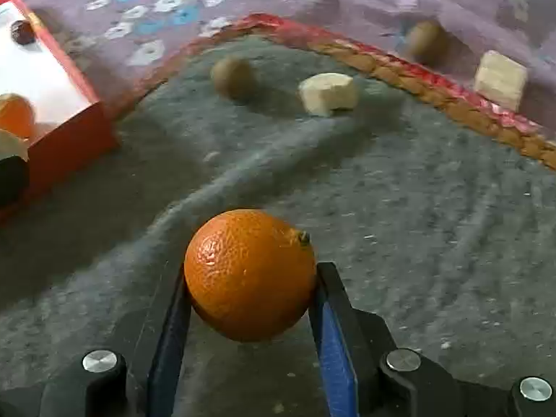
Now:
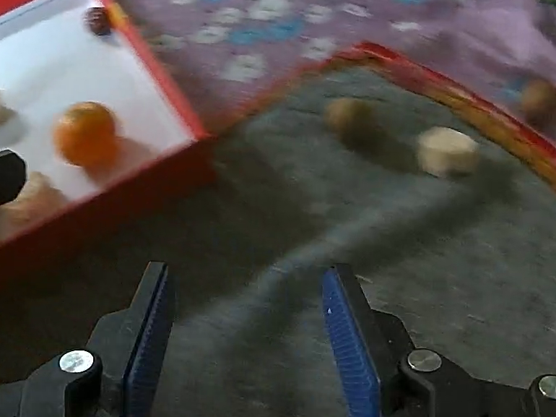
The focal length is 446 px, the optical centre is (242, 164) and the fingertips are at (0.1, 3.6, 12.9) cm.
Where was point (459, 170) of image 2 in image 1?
[339, 106]
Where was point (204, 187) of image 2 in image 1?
[108, 153]
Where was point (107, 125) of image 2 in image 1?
[23, 112]
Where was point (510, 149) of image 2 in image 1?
[394, 84]
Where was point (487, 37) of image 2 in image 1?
out of view
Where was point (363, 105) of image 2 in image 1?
[244, 62]
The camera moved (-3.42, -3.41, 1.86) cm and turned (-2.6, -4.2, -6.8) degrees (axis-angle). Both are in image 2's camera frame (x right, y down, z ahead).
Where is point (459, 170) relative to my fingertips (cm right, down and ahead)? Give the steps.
Same point in image 1: (339, 106)
Lens distortion: too large to triangulate
Depth by eye: about 19.1 cm
Right of the camera: about 10.1 cm
Down from the camera: about 0.3 cm
From the fingertips = (right, down, depth) - fingertips = (10.1, 0.3, 19.1) - (0.1, 3.6, 12.9) = (10.0, -3.3, 6.2) cm
Is that point where the fingertips would close? no
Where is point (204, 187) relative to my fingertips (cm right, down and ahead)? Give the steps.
Same point in image 1: (108, 153)
Lens distortion: small
Corrected for the turn = (108, 153) rotated by (2.6, 4.2, 6.8) degrees = (146, 120)
Disparity in y = 120 - 187 = -67 px
Pixels from centre = 120 - 164 = -44 px
Depth = (focal length * move down - pixels from centre * move ahead) / disparity = (446 * (-3.41) - (-44) * 1.86) / (-67) = (-1520.86 - (-81.84)) / (-67) = -1439.02 / (-67) = 21.5 cm
Right of the camera = (x - centre x) * depth / focal length = (204 - 242) * 21.5 / 446 = -1.8 cm
Down from the camera = (y - centre y) * depth / focal length = (187 - 164) * 21.5 / 446 = 1.1 cm
From the fingertips = (right, down, depth) - fingertips = (-1.8, 1.1, 21.5) - (0.1, 3.6, 12.9) = (-1.9, -2.5, 8.6) cm
Is that point where the fingertips would close? no
